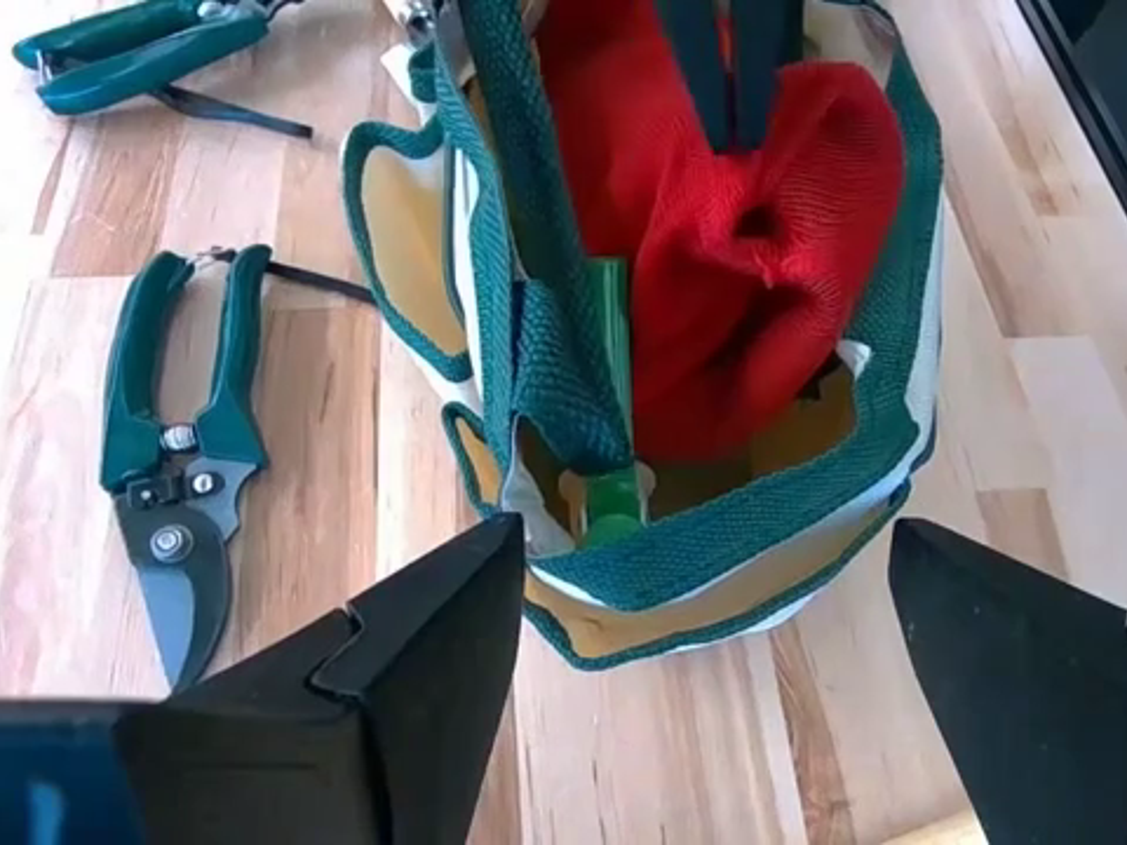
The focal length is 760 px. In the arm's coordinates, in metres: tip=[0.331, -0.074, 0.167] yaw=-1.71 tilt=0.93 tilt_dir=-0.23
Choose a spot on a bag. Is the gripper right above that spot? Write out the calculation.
Bag: pixel (761, 517)
Where the gripper would land: (612, 760)
Offset right in the image ≈ 0.015 m
Offset up in the image ≈ 0.020 m
Image right, in the arm's axes = (cos(yaw), sin(yaw)) = (cos(-1.71), sin(-1.71)) = (-0.139, -0.990)
Image up, in the arm's axes = (-sin(yaw), cos(yaw)) = (0.990, -0.139)
Move = offset right × image right + offset up × image up = 0.015 × (-0.139, -0.990) + 0.020 × (0.990, -0.139) = (0.018, -0.018) m
Target = tip + move = (0.331, -0.074) + (0.018, -0.018) = (0.349, -0.092) m
Length of the move = √(0.018² + (-0.018)²) = 0.025 m
Lined up (within 0.02 m)? 0.025 ≥ 0.02, so no
